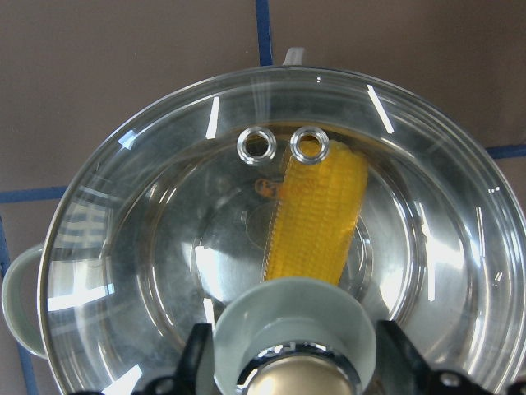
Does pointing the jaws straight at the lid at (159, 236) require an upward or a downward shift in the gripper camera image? up
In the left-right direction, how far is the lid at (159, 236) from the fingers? 0.084 metres to the left
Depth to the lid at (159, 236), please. roughly 0.257 metres
